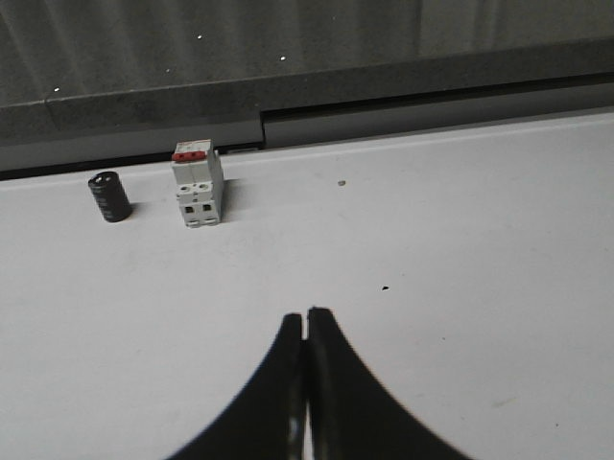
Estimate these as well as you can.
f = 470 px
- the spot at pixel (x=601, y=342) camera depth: 33.3 cm
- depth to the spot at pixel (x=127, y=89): 53.1 cm
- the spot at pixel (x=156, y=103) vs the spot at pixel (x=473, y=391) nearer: the spot at pixel (x=473, y=391)
